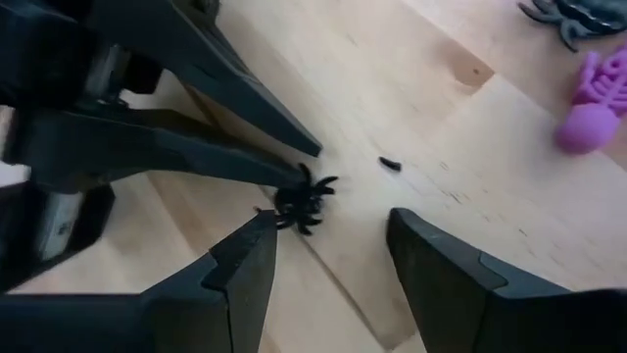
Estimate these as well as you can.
The tiny black plastic spider trinket at (x=297, y=200) sideways from the fingers: how far? Tell me briefly.
Answer: Something like 0.015 m left.
What's the forward offset of the tiny black plastic spider trinket at (x=297, y=200) from the fingertips along the tool axis? Tell me briefly.
Answer: That'd be 0.013 m.
Vertically, in the tool's frame, how far is it from the tool tip's line to the tiny black plastic spider trinket at (x=297, y=200)? Tell me briefly.
Answer: About 0.004 m up.
